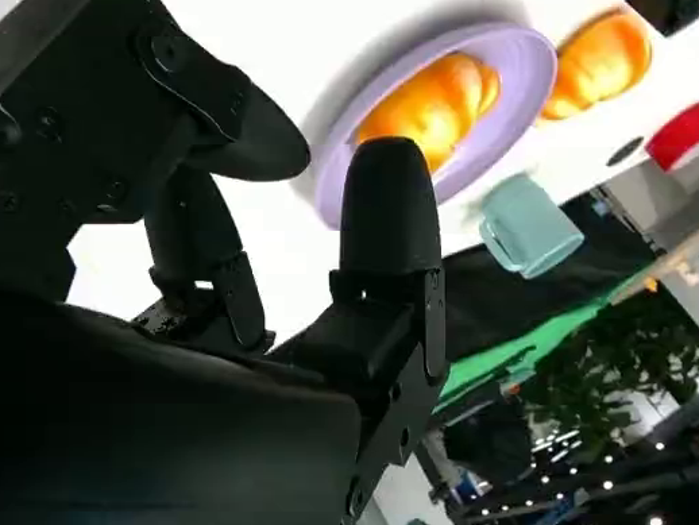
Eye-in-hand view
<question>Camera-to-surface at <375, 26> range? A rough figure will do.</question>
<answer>11 inches</answer>
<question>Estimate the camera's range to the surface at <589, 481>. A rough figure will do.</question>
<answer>173 inches</answer>
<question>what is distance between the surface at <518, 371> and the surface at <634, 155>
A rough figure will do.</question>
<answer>34 inches</answer>
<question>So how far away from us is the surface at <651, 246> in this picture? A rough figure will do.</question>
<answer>47 inches</answer>
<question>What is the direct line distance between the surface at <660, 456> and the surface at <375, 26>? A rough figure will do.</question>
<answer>196 inches</answer>
